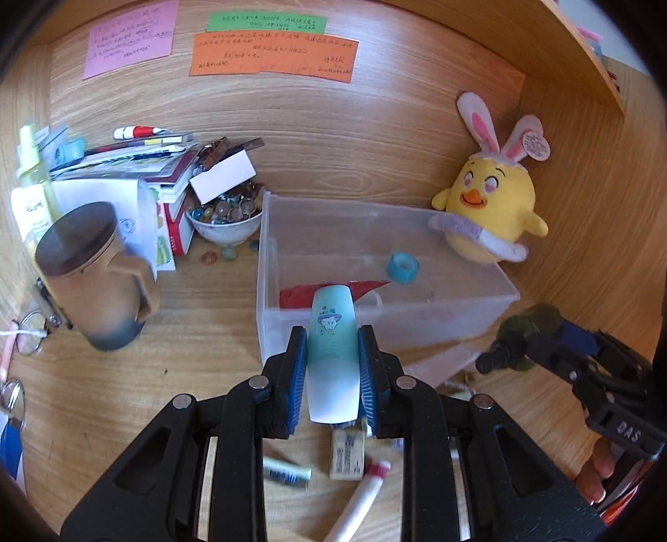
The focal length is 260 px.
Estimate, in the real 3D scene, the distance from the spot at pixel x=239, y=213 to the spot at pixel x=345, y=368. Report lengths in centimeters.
22.2 cm
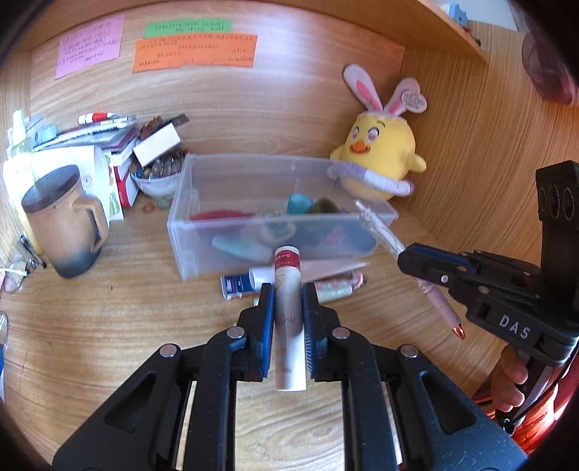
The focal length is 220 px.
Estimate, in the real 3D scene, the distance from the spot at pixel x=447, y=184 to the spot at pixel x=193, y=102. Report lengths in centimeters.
47.0 cm
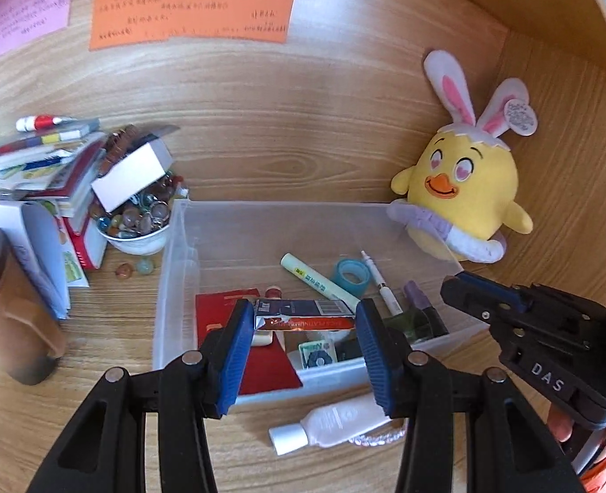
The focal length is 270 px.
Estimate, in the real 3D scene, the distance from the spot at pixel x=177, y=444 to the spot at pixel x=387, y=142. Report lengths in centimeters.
37.9 cm
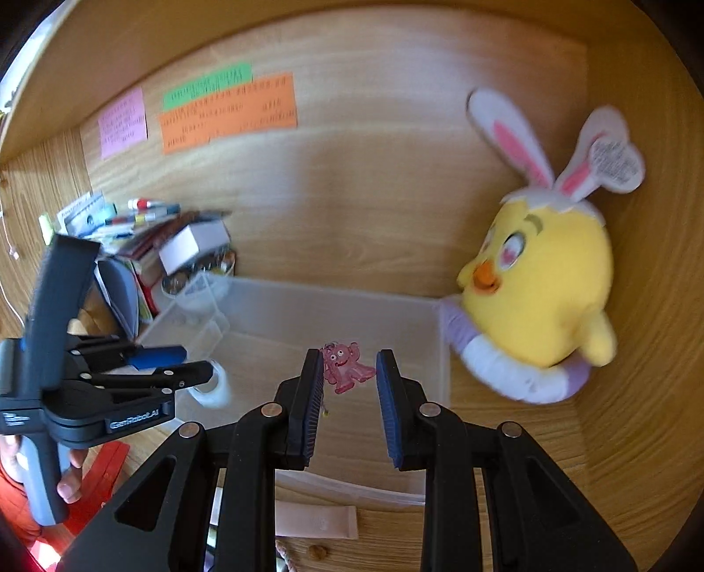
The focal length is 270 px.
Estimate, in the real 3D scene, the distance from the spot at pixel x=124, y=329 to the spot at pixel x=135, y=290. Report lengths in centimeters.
5.7 cm
